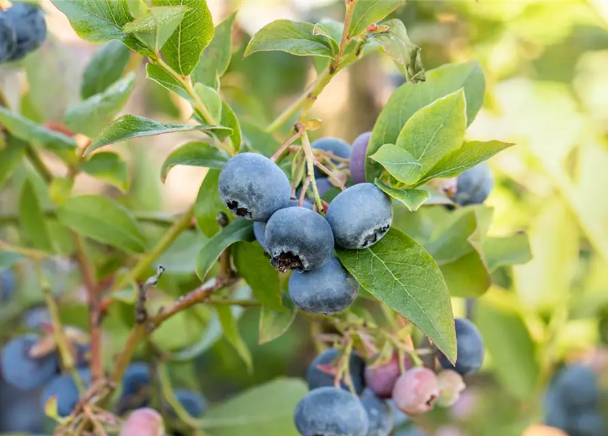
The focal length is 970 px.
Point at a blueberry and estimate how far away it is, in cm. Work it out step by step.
Location: (253, 187)
Opposite edges: (220, 172), (287, 202)
Span in the image = √((287 - 220)² + (202 - 172)²) = 73 px
Actual span ≈ 1.5 cm
Distance = focal length · actual span / span in the image = 970 · 1.5 / 73 = 19.9 cm
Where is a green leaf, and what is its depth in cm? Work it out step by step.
Location: (140, 130)
Opposite edges: (90, 144), (229, 129)
Span in the image = √((229 - 90)² + (144 - 129)²) = 140 px
Actual span ≈ 3.0 cm
Distance = focal length · actual span / span in the image = 970 · 3.0 / 140 = 20.8 cm
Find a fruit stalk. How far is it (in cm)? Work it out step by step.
Location: (58, 328)
Opposite edges: (36, 262), (80, 390)
Span in the image = √((80 - 36)² + (390 - 262)²) = 135 px
Actual span ≈ 4.3 cm
Distance = focal length · actual span / span in the image = 970 · 4.3 / 135 = 30.9 cm
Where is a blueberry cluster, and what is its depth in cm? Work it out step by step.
Location: (306, 226)
Opposite edges: (232, 158), (357, 283)
Span in the image = √((357 - 232)² + (283 - 158)²) = 177 px
Actual span ≈ 3.8 cm
Distance = focal length · actual span / span in the image = 970 · 3.8 / 177 = 20.8 cm
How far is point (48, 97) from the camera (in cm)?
35.1
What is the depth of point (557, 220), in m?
0.400
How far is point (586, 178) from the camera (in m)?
0.421
